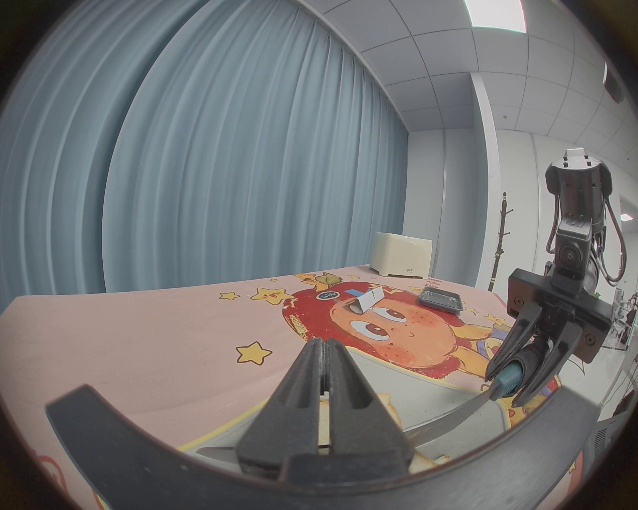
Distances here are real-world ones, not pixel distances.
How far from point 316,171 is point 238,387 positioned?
1.199m

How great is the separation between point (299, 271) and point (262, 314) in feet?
2.961

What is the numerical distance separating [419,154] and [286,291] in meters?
3.065

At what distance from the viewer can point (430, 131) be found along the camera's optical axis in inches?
82.95

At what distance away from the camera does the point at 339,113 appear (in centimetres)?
115.2

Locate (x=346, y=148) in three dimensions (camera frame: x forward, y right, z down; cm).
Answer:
(127.9, 23.1, -86.6)

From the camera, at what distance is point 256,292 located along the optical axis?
1.092 feet

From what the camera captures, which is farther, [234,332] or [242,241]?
[242,241]

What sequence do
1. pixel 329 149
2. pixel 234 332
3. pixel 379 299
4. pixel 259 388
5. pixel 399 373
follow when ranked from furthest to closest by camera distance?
pixel 329 149 → pixel 379 299 → pixel 234 332 → pixel 399 373 → pixel 259 388

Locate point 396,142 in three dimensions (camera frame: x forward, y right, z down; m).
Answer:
(2.010, 1.084, -1.539)

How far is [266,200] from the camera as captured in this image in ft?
2.931

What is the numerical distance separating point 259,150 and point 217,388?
0.981m

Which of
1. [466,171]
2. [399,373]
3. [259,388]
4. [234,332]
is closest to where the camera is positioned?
[259,388]

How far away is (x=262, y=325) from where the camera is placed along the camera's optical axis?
0.225m

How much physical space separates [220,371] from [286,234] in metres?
0.950

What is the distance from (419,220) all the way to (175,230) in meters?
2.864

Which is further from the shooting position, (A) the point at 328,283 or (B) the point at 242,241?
(B) the point at 242,241

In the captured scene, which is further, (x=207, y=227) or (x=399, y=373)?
(x=207, y=227)

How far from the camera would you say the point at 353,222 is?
151.1cm

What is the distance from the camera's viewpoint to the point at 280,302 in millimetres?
305

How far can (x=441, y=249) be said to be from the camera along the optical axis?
2257mm

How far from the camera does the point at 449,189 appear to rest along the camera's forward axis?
6.868ft

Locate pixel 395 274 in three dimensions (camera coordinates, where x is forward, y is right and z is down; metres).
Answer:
(0.604, 0.284, 0.075)
